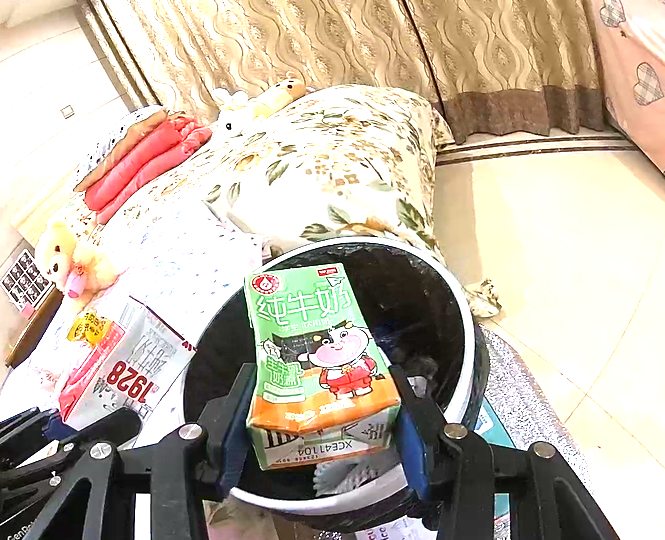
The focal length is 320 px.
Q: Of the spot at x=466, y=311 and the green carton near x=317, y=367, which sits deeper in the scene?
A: The spot at x=466, y=311 is further.
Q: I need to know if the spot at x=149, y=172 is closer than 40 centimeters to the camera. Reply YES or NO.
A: NO.
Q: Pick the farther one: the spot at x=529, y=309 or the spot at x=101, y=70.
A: The spot at x=101, y=70 lies farther out.
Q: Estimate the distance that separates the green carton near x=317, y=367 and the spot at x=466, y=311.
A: I get 10.4 centimeters.
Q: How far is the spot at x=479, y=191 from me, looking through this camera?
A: The camera is 111.2 centimeters from the spot at x=479, y=191.
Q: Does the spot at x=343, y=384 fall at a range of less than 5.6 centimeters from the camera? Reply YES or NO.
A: NO.
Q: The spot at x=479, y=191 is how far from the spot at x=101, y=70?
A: Approximately 255.2 centimeters.
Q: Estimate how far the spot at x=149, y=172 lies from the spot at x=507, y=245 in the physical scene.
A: ~132.3 centimeters
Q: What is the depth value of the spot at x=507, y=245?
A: It's roughly 86.1 centimeters from the lens.
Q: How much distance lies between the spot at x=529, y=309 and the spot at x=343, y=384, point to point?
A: 76.6 centimeters
